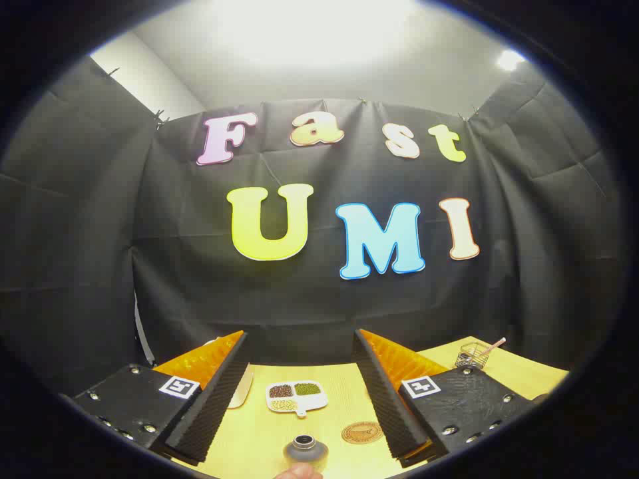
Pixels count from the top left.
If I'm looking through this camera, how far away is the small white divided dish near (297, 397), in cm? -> 38.4
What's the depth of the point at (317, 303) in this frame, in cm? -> 68.7
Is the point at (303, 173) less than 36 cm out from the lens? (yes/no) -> no
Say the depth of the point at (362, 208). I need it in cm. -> 75.3
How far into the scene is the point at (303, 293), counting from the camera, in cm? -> 69.0
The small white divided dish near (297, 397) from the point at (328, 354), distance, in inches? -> 11.3
